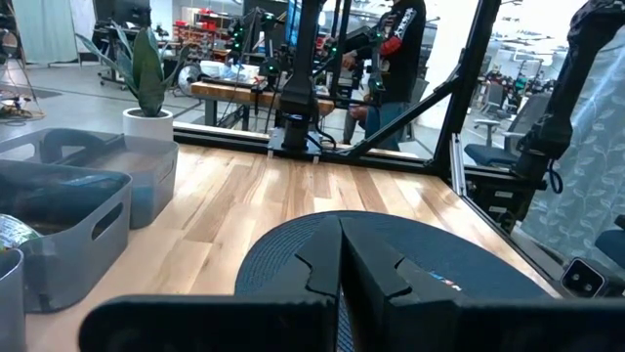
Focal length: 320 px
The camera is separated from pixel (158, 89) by 51.6 cm.
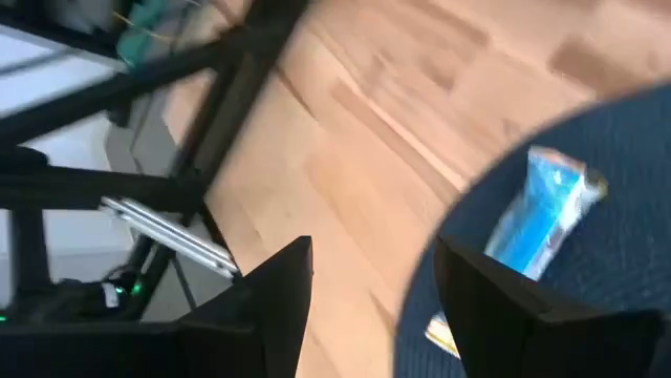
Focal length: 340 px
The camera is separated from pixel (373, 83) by 27.6 cm.
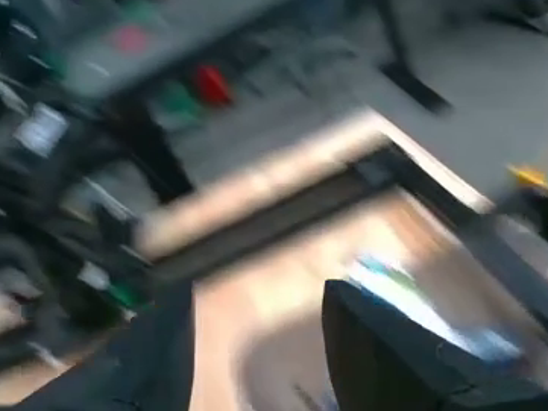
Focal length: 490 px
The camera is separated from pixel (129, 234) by 62.0 cm.
